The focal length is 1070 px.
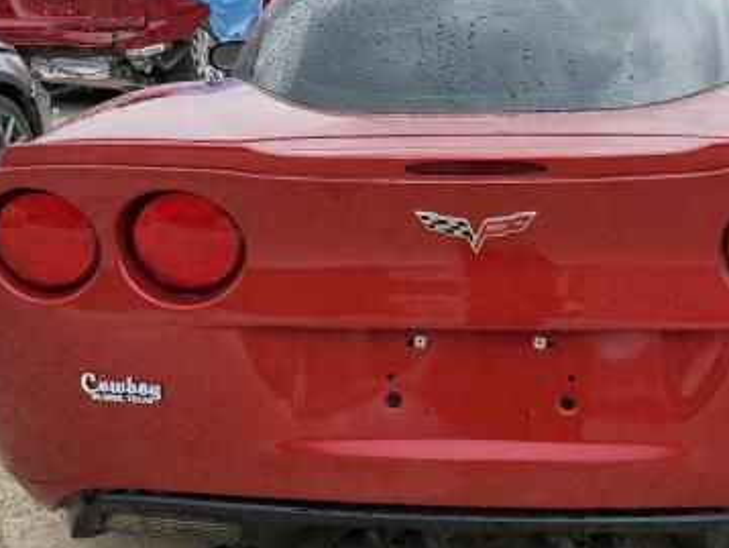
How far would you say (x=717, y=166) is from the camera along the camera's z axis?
1.74 m

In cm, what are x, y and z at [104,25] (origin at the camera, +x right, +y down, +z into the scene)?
(-201, -194, 854)

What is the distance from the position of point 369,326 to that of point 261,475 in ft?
1.16

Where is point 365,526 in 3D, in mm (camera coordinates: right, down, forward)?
(4, 463, 1989)

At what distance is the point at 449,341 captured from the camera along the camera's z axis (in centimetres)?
187

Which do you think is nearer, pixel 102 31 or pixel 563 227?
pixel 563 227

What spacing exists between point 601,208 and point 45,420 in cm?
111

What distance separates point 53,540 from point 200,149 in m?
1.38

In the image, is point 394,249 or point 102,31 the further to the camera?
point 102,31

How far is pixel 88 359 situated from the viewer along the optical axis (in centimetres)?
202

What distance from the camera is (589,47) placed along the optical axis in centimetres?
255

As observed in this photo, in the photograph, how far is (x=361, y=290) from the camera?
1858 millimetres

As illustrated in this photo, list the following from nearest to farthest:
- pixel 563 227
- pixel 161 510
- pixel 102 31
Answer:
1. pixel 563 227
2. pixel 161 510
3. pixel 102 31

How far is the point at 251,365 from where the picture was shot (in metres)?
1.94

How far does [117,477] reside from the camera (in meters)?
2.10

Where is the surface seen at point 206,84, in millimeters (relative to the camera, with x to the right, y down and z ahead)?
(-409, -495, 2833)

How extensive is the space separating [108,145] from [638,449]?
3.57 feet

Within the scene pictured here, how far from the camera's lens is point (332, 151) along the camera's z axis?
1880 millimetres

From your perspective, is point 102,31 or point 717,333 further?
point 102,31

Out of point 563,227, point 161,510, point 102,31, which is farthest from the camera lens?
point 102,31

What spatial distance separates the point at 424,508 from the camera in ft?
6.41

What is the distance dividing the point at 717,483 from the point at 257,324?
854 millimetres

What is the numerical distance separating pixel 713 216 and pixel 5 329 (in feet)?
4.28
